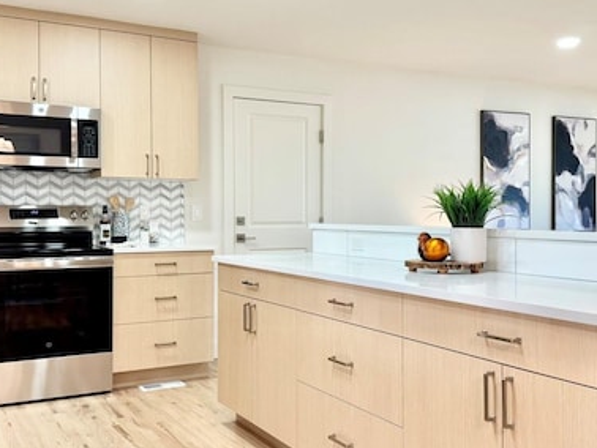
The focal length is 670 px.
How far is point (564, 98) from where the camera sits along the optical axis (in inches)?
270

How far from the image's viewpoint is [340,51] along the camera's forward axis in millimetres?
5216

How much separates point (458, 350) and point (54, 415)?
8.56 feet

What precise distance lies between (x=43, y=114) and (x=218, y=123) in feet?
4.45

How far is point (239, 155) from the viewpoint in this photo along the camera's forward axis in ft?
16.8

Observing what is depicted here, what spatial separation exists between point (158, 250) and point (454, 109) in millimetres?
3271

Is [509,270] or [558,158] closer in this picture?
[509,270]

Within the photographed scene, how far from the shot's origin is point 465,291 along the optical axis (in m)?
1.94

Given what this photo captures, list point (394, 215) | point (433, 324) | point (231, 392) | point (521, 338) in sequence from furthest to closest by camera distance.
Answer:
point (394, 215) → point (231, 392) → point (433, 324) → point (521, 338)

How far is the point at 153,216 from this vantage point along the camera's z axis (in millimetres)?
4813

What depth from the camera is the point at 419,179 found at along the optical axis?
6057mm

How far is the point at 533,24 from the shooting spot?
4478 mm

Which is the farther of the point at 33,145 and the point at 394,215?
the point at 394,215

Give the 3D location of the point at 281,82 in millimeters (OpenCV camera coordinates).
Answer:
(-130, -1120, 5316)

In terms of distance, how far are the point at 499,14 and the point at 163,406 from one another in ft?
10.4

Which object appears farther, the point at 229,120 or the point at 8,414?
the point at 229,120

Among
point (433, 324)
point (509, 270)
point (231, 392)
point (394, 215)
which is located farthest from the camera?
point (394, 215)

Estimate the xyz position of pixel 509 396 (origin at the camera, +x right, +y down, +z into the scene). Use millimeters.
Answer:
(554, 454, 1758)

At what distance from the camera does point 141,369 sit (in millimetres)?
4316

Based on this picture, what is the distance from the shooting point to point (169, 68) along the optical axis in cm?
456

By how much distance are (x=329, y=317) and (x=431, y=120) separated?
3.91 meters

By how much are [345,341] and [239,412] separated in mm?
1074

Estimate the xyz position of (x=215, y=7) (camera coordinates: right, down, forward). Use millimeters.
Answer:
(-497, -1305, 4038)
